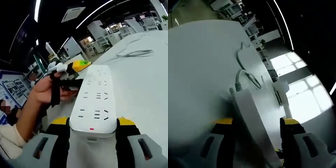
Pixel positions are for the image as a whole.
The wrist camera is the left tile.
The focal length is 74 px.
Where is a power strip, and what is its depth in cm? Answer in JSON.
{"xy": [95, 99], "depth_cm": 12.4}
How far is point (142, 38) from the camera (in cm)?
39.7
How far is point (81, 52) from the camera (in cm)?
211.3
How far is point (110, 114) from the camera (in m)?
0.101
